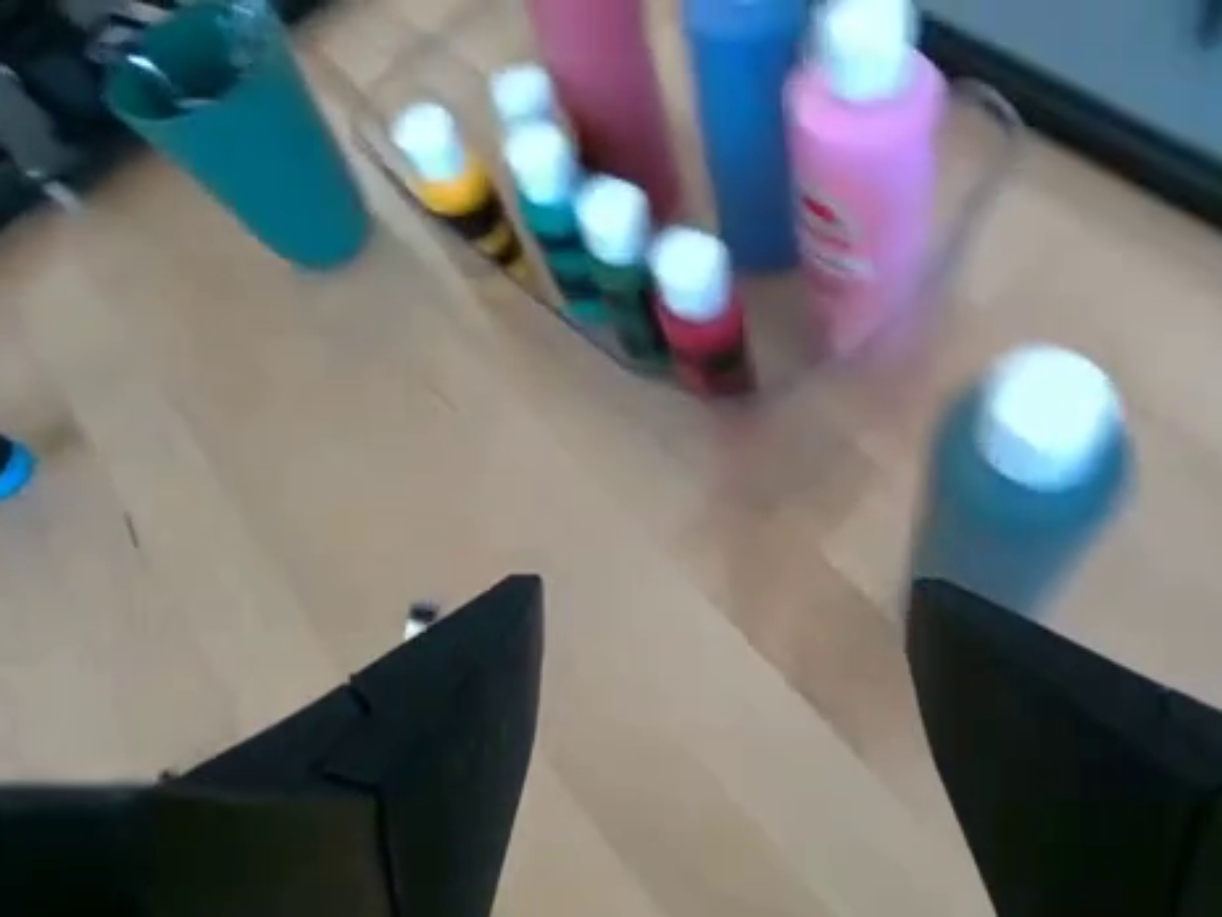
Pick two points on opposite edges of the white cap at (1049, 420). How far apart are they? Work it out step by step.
Actual span ≈ 3.4 cm
Endpoints: (1037, 490), (1062, 349)
Apparent span = √((1062 - 1037)² + (490 - 349)²) = 143 px
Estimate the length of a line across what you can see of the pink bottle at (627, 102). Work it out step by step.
Actual span ≈ 4.5 cm
Endpoints: (568, 115), (661, 96)
Apparent span = √((661 - 568)² + (115 - 96)²) = 95 px
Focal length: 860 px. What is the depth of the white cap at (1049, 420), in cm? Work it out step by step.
Distance = focal length · actual span / apparent span = 860 · 3.4 / 143 = 20.4 cm
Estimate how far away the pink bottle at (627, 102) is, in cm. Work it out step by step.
Distance = focal length · actual span / apparent span = 860 · 4.5 / 95 = 40.7 cm
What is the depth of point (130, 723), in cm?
38.9
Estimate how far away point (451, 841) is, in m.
0.073
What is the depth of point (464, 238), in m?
0.418
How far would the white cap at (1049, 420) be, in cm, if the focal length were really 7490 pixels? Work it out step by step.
Distance = focal length · actual span / apparent span = 7490 · 3.4 / 143 = 178.1 cm
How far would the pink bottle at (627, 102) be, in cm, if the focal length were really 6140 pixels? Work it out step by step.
Distance = focal length · actual span / apparent span = 6140 · 4.5 / 95 = 290.8 cm
